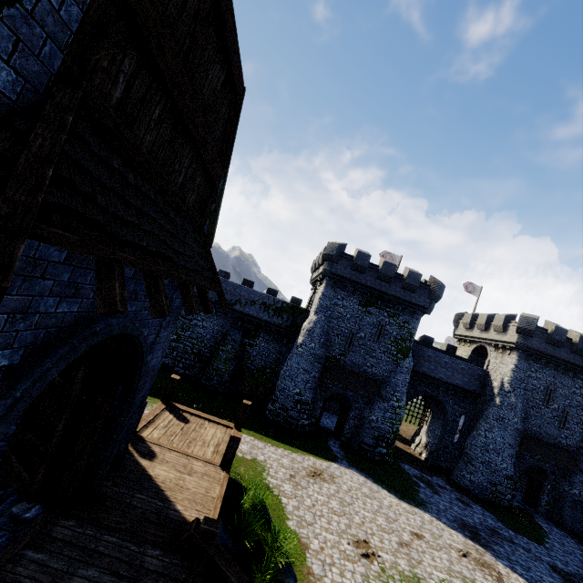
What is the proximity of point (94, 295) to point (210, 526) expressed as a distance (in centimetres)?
487

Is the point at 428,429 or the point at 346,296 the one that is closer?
the point at 346,296

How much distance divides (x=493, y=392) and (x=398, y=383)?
10.7 meters

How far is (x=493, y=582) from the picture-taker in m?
14.4

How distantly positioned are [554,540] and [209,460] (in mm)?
30520

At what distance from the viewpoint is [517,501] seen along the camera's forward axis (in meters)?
28.4

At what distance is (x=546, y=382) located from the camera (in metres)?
28.0

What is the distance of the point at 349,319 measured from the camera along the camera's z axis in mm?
27328

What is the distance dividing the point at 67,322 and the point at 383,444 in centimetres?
2825

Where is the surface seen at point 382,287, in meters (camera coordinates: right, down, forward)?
(8.45, -0.38, 27.17)

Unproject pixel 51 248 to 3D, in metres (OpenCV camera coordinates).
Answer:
(-2.38, -0.43, 2.89)

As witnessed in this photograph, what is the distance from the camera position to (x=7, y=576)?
4.14 m

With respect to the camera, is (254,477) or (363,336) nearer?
(254,477)

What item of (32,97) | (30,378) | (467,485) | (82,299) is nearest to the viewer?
(32,97)

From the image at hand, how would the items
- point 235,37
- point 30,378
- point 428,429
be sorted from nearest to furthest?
point 30,378
point 235,37
point 428,429

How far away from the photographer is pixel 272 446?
20.0 m

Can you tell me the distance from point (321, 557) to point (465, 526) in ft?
44.2

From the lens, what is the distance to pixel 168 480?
23.6 feet

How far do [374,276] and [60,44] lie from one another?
87.7ft

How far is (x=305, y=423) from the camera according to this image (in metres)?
25.7

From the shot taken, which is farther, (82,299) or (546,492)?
(546,492)

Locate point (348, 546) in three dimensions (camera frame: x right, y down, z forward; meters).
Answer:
(2.58, 11.55, 13.22)

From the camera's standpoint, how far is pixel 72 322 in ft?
11.8
